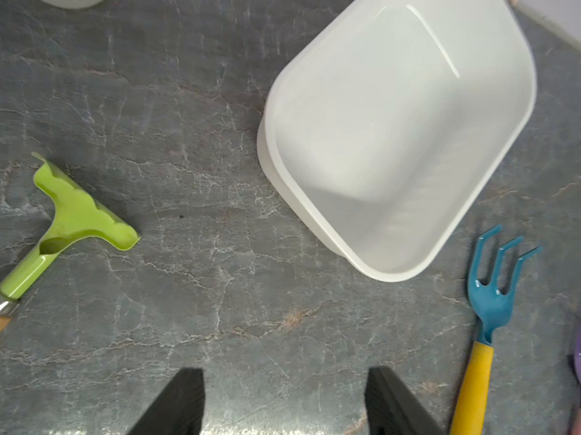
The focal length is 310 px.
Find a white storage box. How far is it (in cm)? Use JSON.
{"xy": [400, 126], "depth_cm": 30.4}
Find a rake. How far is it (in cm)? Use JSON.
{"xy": [61, 230], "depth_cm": 20.0}
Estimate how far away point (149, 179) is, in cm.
22.6
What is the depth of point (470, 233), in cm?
33.2
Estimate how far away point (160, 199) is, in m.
0.23
